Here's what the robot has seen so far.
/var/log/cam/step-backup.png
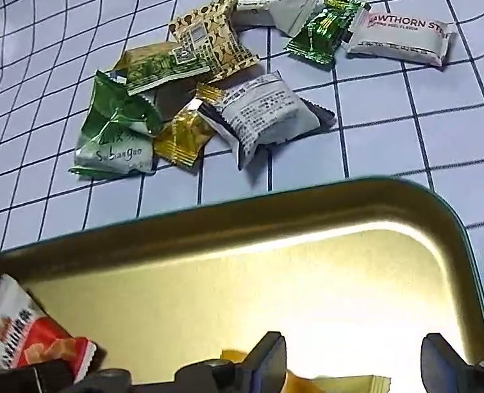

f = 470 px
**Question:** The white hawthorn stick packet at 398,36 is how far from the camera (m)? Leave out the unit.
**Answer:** 0.261

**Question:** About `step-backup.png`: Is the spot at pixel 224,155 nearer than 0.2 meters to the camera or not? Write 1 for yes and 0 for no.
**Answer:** 0

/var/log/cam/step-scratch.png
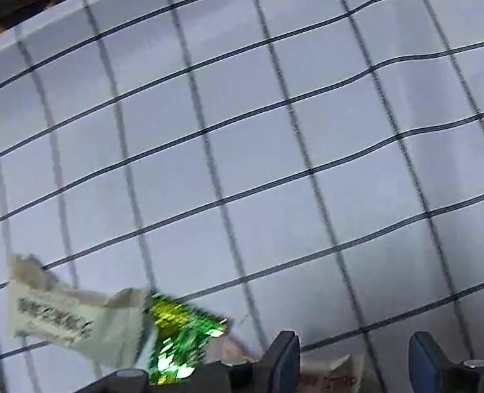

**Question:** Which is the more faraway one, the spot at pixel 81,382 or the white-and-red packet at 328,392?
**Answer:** spot at pixel 81,382

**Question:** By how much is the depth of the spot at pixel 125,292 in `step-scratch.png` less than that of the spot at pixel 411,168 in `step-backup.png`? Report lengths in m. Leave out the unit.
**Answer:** 0.036

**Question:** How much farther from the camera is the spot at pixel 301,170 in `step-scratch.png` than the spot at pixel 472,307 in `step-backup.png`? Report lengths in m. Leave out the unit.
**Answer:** 0.029

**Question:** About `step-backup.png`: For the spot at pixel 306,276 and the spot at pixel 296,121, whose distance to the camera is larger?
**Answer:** spot at pixel 296,121

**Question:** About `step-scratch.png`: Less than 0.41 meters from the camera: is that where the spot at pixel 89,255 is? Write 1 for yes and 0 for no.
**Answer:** 1

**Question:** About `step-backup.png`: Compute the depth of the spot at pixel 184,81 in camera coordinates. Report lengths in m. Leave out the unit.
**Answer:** 0.291

